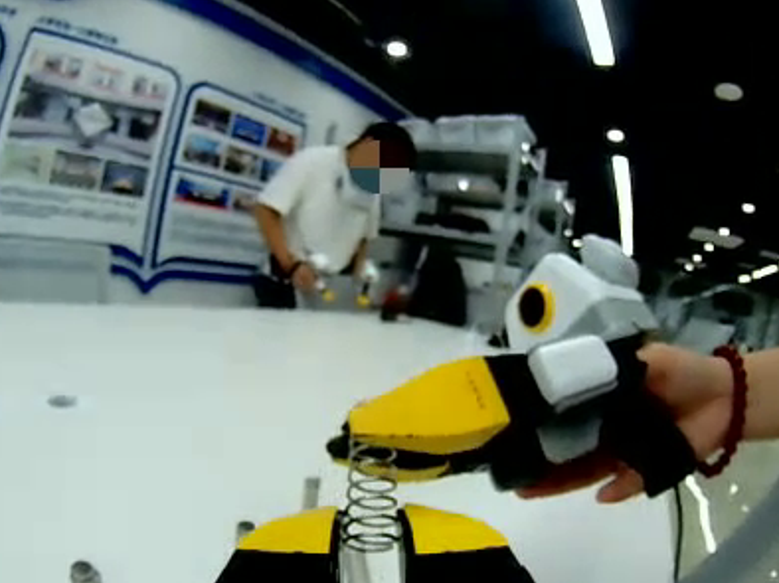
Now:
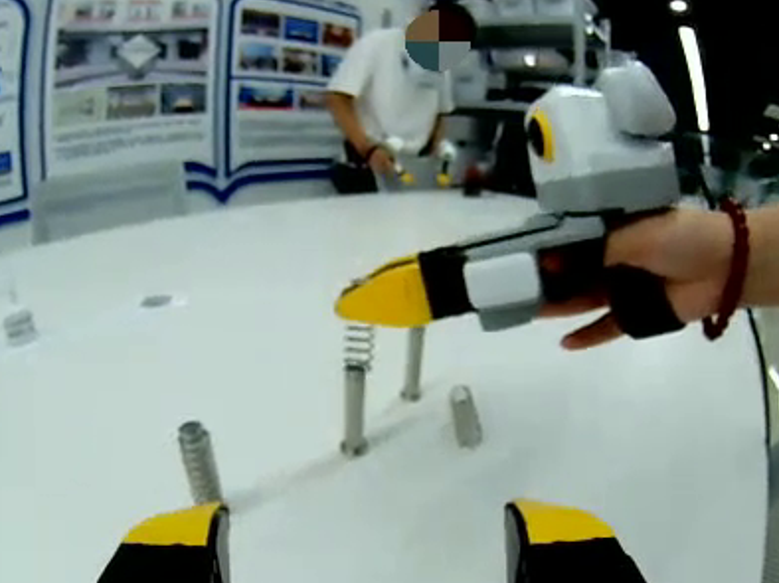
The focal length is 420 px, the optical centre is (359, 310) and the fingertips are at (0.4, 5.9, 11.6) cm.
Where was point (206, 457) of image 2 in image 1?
out of view
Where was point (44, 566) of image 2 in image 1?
out of view
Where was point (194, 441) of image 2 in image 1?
[86, 581]
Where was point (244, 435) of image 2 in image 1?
[136, 569]
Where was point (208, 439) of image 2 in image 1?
[98, 579]
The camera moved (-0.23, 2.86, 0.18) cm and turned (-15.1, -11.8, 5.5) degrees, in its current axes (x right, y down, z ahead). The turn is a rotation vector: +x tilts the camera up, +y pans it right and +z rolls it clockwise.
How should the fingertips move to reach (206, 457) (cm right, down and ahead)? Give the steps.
In image 1: out of view, so can't triangulate
Depth ~ 17.9 cm
Right of the camera ~ -7.2 cm
Down from the camera ~ 6.9 cm
From the fingertips = (right, down, depth) - fingertips = (-7.2, 6.9, 17.9) - (0.4, 5.9, 11.6) = (-7.6, 1.0, 6.3) cm
Would the fingertips close on that exact spot? no
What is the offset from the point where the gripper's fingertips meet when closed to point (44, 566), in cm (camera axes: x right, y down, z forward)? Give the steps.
In image 1: out of view, so can't triangulate
Depth ~ 13.7 cm
Right of the camera ~ -16.0 cm
Down from the camera ~ 12.9 cm
From the fingertips = (right, down, depth) - fingertips = (-16.0, 12.9, 13.7) - (0.4, 5.9, 11.6) = (-16.4, 7.0, 2.1) cm
Would the fingertips close on that exact spot? no
